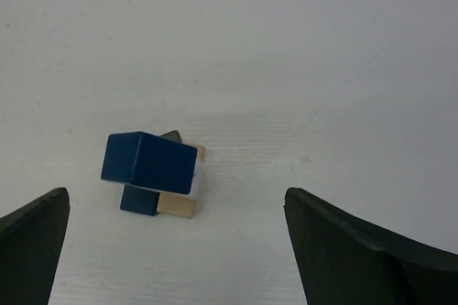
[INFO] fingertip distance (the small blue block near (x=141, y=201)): 5.8 inches
